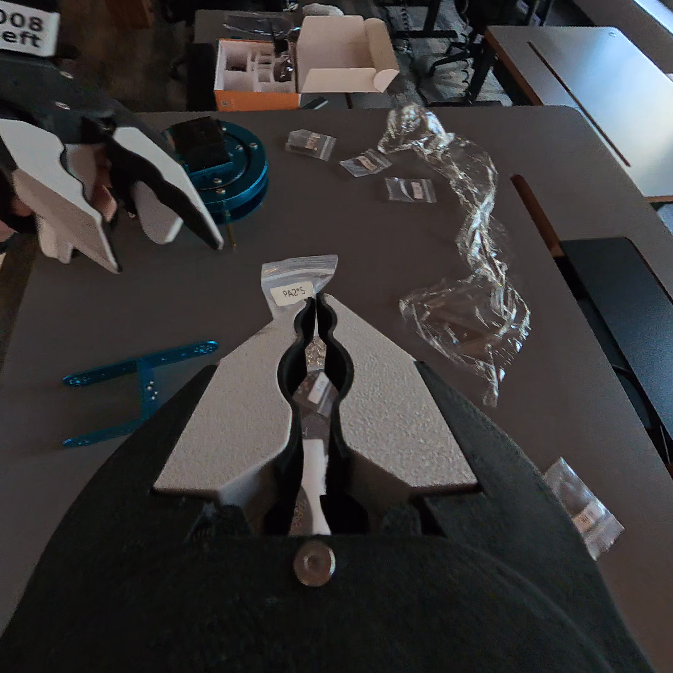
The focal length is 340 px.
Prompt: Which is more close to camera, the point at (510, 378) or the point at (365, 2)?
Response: the point at (510, 378)

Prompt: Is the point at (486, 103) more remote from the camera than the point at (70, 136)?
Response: yep

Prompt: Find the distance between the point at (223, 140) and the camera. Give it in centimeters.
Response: roughly 29.7 cm

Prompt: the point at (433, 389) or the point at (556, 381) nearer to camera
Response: the point at (433, 389)

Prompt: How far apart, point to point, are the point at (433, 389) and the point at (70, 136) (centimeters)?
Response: roughly 25.8 cm

